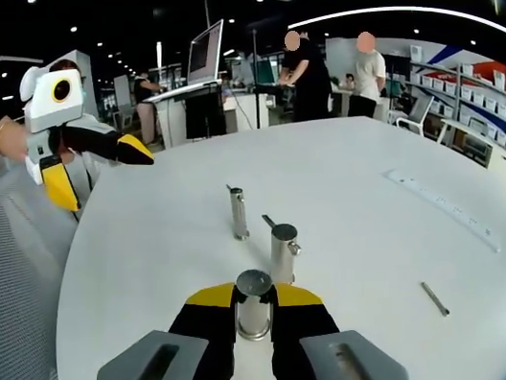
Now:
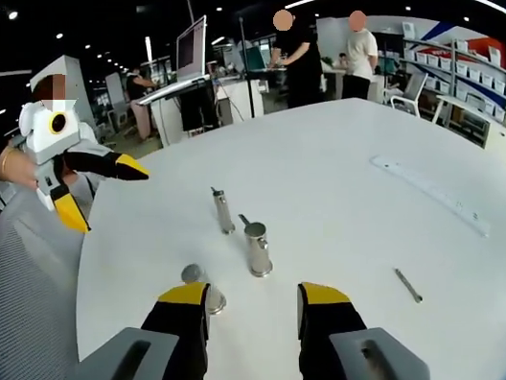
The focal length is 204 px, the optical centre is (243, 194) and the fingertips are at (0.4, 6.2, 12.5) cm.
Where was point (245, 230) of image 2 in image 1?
[273, 232]
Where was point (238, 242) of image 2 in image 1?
[252, 249]
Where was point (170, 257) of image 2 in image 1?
[173, 258]
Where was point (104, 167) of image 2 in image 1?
[105, 148]
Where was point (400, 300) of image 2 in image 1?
[426, 314]
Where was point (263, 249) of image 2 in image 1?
[293, 256]
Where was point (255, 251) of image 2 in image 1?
[282, 258]
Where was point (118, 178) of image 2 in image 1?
[119, 160]
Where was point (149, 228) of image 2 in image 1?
[151, 224]
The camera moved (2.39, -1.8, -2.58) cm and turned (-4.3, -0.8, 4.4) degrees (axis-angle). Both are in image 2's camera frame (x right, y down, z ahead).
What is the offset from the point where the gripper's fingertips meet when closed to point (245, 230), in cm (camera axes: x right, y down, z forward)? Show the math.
Same point in image 1: (273, 232)
Lens distortion: small
Without the rotation = (273, 232) rotated by (4.3, 0.8, -4.4) degrees = (278, 214)
Disparity in x = 278 − 245 = 33 px
Pixels from centre = 278 − 243 = 35 px
Depth = (focal length × move right − pixels from centre × move ahead) / disparity = (204 × 2.39 − 35 × (-2.58)) / 33 = (487.56 − (-90.3)) / 33 = 577.86 / 33 = 17.5 cm
Right of the camera = (x − centre x) × depth / focal length = (245 − 243) × 17.5 / 204 = 0.2 cm
Down from the camera = (y − centre y) × depth / focal length = (230 − 194) × 17.5 / 204 = 3.1 cm
Offset = (right, down, depth) − fingertips = (0.2, 3.1, 17.5) − (0.4, 6.2, 12.5) = (-0.2, -3.1, 5.0) cm
Between the fingers? no
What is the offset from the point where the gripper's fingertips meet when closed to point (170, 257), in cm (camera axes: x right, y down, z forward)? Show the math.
Same point in image 1: (173, 258)
Lens distortion: too large to triangulate
Depth ≈ 24.4 cm
Right of the camera ≈ -9.5 cm
Down from the camera ≈ 8.2 cm
Offset = (right, down, depth) − fingertips = (-9.5, 8.2, 24.4) − (0.4, 6.2, 12.5) = (-9.9, 2.0, 11.9) cm
Between the fingers? no
